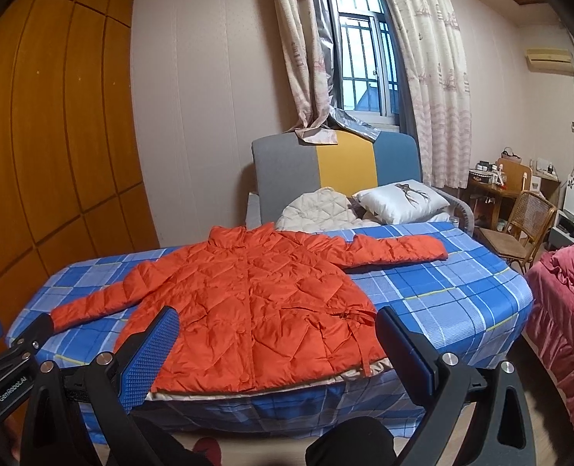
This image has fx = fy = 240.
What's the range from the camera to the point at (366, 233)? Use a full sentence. The distance between the lens and the point at (366, 233) is 81.8 centimetres.
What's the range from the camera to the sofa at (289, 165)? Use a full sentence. The distance between the lens and the sofa at (289, 165) is 139.5 centimetres.
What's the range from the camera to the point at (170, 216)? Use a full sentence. The distance between the lens and the point at (170, 216) is 180.7 centimetres.
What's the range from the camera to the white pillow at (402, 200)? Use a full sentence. The distance between the lens and the white pillow at (402, 200) is 112.0 centimetres.
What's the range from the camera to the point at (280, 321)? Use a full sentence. The distance between the lens and the point at (280, 321) is 40.4 centimetres.
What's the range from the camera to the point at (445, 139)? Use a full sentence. The distance between the lens and the point at (445, 139) is 143.3 centimetres.
